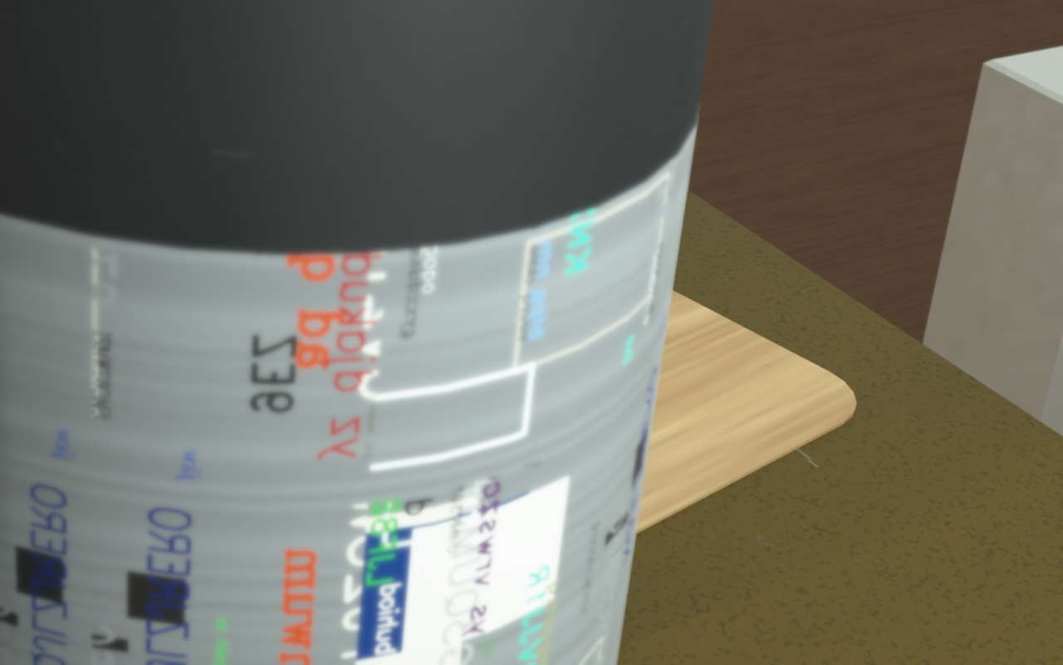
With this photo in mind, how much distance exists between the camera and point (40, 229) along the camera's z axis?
0.17 meters

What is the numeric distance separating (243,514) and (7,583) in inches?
0.96

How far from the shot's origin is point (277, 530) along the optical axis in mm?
187

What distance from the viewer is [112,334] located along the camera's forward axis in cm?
17.8

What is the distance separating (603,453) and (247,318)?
44mm

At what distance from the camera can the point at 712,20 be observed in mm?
2609

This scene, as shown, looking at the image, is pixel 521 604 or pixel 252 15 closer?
pixel 252 15

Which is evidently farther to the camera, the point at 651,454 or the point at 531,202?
the point at 651,454

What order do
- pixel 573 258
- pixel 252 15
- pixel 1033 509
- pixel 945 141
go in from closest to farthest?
pixel 252 15, pixel 573 258, pixel 1033 509, pixel 945 141

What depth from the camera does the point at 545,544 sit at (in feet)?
0.67

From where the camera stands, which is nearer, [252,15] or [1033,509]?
[252,15]

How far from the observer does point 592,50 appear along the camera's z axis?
0.586ft

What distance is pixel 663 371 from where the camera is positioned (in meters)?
0.48

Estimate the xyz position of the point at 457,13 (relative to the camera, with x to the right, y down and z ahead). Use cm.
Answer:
(-0.6, -2.5, 16.8)

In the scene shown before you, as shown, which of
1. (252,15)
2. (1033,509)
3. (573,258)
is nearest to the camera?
(252,15)

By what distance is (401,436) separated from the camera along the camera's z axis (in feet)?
0.61

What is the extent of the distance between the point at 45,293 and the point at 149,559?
1.04 inches

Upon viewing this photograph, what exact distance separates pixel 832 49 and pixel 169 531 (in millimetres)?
2435

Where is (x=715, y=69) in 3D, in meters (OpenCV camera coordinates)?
(0.212, -0.303, 2.469)

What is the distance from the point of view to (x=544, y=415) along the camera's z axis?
0.20m

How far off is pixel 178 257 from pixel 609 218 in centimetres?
4.0

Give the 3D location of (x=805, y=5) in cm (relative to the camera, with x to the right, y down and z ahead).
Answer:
(34.4, -41.1, 268.9)

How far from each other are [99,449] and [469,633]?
0.04 m
